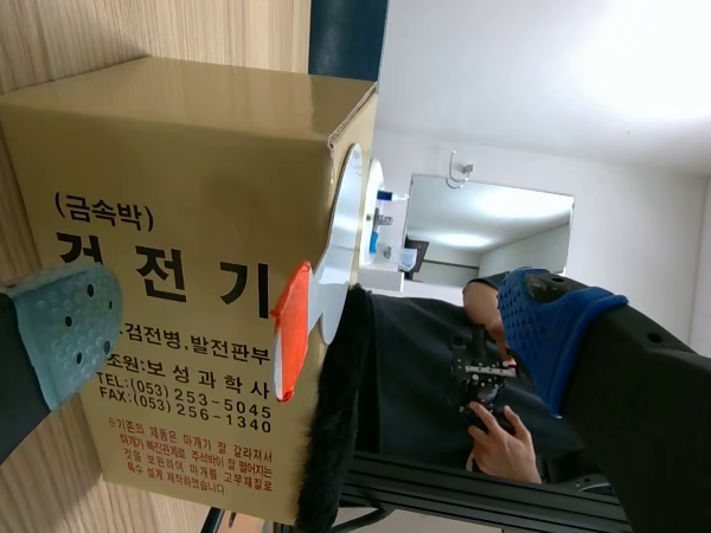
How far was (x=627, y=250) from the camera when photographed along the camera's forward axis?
2.641 m

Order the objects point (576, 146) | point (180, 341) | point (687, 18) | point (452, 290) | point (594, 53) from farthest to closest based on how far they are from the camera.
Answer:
point (452, 290) > point (576, 146) > point (594, 53) > point (687, 18) > point (180, 341)

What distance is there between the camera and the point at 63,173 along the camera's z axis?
13.7 centimetres

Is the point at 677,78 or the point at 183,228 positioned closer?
the point at 183,228

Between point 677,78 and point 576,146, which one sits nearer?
point 677,78

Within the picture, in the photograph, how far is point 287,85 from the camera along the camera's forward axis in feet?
0.583

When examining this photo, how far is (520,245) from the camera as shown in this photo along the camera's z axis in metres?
3.026

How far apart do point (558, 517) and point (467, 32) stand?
1637 millimetres

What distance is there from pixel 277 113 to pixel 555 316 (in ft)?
0.317

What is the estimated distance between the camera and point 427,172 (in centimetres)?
280.5

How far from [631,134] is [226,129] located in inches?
105.56

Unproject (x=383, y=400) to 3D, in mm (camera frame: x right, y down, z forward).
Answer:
(56, 272, 936)

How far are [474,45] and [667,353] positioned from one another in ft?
6.618

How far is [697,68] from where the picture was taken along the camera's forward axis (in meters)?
1.699

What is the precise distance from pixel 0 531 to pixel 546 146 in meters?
2.857

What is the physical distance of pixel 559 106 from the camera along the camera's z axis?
85.16 inches

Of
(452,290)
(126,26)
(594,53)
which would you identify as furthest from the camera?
(452,290)

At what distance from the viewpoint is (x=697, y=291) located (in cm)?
254.7

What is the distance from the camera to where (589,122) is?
89.16 inches

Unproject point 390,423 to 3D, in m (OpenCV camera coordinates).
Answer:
(0.070, 0.313, 0.920)

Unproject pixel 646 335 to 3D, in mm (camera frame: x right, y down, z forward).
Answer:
(49, 12, 77)

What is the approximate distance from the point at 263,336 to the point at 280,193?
2.05 inches

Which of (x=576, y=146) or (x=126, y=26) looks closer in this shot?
(x=126, y=26)
